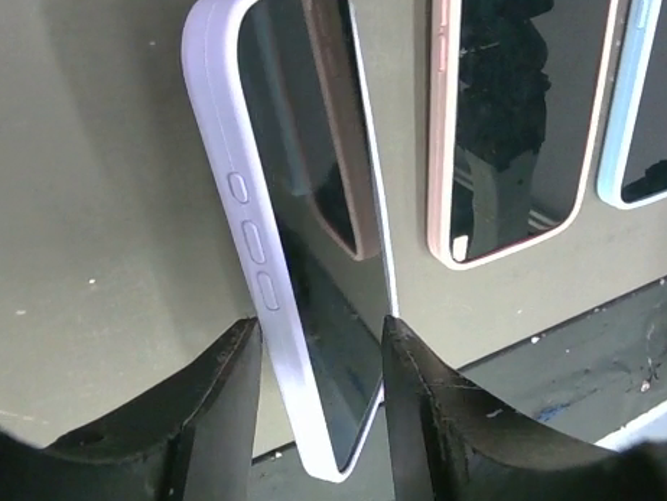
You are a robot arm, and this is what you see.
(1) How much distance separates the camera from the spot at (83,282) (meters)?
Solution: approximately 0.166m
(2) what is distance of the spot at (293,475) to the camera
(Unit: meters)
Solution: approximately 0.249m
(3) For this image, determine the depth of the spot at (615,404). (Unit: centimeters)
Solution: approximately 37.0cm
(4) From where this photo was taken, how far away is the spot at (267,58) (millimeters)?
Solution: approximately 128mm
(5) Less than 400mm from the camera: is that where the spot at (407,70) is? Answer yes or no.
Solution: yes
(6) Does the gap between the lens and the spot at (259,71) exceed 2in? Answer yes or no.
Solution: yes
